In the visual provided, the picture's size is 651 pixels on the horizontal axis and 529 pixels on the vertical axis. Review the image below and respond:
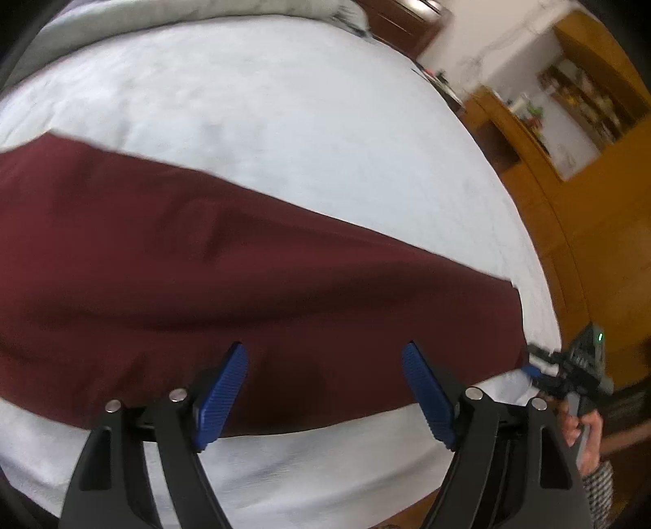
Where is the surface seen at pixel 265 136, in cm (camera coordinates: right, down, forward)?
(-6.1, -15.1, 23.0)

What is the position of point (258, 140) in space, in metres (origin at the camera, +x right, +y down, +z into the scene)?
(-0.066, -0.142, 0.223)

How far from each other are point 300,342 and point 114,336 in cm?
11.7

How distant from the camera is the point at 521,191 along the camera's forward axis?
44.33 inches

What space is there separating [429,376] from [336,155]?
25.5 cm

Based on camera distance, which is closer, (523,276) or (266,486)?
(266,486)

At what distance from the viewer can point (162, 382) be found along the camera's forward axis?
10.8 centimetres

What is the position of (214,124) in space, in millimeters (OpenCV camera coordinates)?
(-114, -162, 208)

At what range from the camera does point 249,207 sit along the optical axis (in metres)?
0.180

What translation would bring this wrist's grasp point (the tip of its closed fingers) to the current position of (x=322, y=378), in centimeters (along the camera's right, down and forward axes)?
(0.0, 2.7, 1.6)

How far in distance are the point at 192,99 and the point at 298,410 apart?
13.14 inches

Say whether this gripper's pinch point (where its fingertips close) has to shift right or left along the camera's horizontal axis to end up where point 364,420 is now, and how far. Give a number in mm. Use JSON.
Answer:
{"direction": "right", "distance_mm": 30}

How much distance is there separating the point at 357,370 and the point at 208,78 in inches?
15.70

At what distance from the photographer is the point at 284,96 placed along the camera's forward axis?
0.934 ft

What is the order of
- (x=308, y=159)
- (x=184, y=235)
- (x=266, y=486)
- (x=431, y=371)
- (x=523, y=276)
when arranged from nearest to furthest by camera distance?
(x=431, y=371)
(x=266, y=486)
(x=184, y=235)
(x=308, y=159)
(x=523, y=276)

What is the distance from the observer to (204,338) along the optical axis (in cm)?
12.9

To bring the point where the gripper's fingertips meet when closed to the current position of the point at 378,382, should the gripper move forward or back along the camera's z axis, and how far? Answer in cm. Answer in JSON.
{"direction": "forward", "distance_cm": 2.9}

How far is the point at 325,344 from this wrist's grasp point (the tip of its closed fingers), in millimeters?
26

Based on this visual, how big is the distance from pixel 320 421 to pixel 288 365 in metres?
0.042

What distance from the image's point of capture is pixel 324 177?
237mm

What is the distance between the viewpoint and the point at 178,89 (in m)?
0.207

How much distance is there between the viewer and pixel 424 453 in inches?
6.35

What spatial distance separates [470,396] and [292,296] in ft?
0.386

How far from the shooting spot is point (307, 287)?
0.163 meters

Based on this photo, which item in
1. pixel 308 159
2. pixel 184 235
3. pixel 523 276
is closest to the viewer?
pixel 184 235

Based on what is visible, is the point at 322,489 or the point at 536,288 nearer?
the point at 322,489

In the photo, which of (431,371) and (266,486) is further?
(266,486)
